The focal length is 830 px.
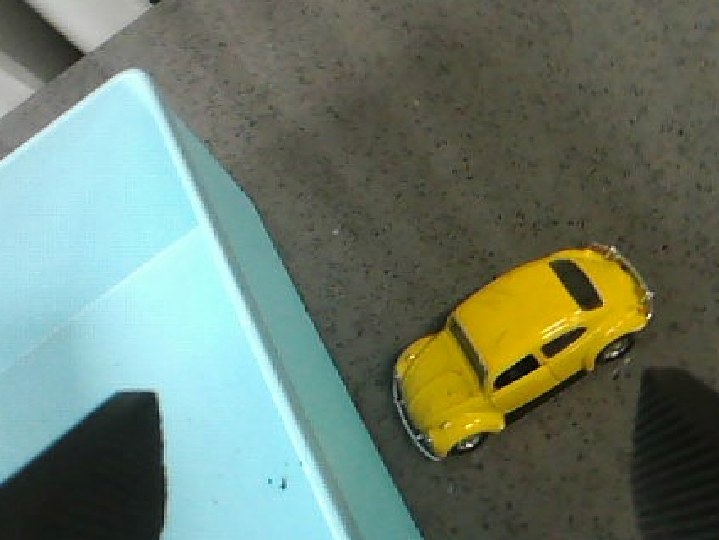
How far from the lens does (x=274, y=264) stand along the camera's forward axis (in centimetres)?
40.1

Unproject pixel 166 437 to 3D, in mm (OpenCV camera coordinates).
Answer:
(-91, 79, 409)

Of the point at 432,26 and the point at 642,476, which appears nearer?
the point at 642,476

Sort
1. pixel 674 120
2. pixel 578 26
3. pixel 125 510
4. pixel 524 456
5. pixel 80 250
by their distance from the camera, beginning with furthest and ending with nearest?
pixel 80 250, pixel 578 26, pixel 674 120, pixel 524 456, pixel 125 510

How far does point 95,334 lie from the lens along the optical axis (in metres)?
0.460

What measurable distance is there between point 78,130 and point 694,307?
281 mm

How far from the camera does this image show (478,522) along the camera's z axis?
32.9 centimetres

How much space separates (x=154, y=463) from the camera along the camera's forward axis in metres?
0.108

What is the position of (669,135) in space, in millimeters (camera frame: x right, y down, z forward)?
(138, -60, 359)

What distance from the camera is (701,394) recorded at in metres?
0.096

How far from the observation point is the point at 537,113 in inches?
15.62

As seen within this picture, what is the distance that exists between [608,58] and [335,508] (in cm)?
26.2

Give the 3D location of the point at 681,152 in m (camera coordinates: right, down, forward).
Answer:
(0.141, -0.051, 0.353)

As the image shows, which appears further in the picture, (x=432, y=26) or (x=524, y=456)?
(x=432, y=26)

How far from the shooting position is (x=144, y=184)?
1.401 feet

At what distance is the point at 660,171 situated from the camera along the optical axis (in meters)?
0.354

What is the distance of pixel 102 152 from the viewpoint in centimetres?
40.3

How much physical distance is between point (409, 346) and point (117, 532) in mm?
284

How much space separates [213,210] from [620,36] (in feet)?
0.706

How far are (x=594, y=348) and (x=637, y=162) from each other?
0.096 metres

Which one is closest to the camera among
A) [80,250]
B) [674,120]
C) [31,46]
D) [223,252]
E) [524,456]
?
[223,252]

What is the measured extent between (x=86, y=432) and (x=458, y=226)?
30.5 centimetres
